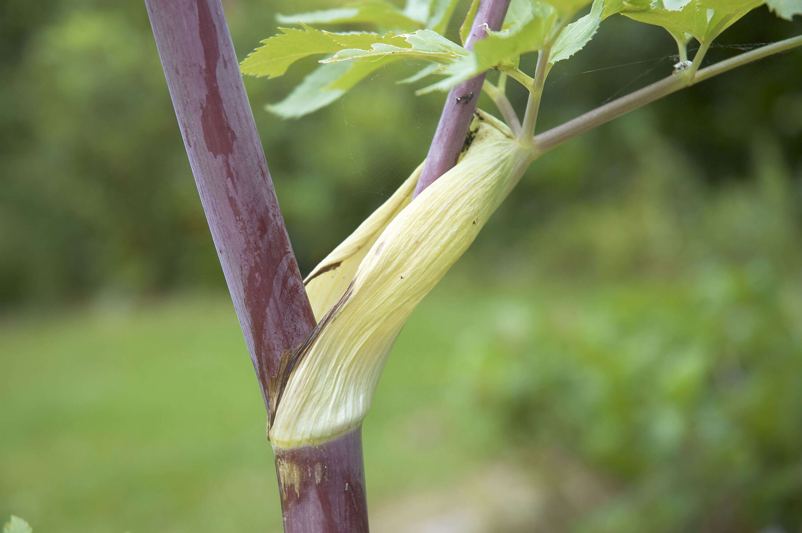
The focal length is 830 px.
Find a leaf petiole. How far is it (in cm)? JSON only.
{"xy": [503, 103], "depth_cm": 24.3}
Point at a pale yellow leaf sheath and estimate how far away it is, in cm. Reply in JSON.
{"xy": [392, 287], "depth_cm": 21.8}
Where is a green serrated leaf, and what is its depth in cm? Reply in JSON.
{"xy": [309, 45], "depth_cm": 23.7}
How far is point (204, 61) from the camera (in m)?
0.206
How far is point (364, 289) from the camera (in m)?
0.216
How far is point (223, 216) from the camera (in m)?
0.211
